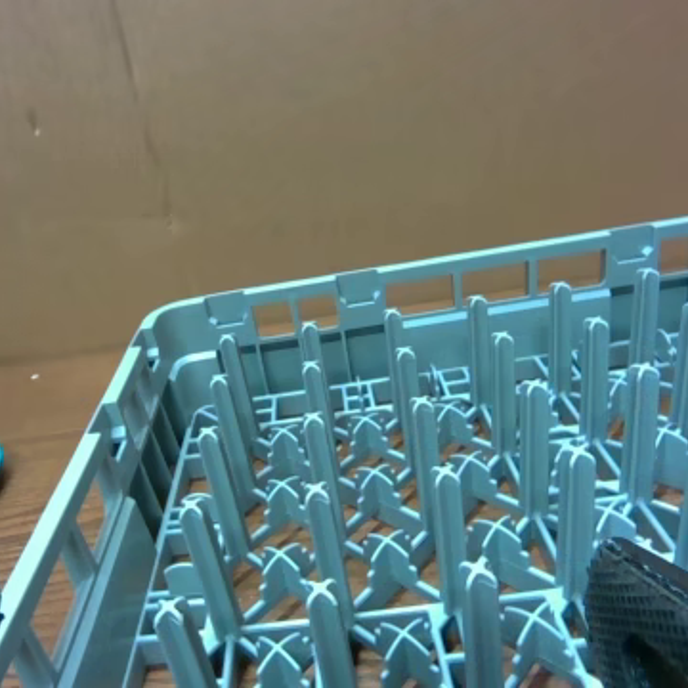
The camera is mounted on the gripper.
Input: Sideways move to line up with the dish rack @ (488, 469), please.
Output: Right: 11.7 centimetres
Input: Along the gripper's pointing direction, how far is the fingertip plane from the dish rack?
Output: 23.2 centimetres
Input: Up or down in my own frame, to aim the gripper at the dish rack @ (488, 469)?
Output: Down
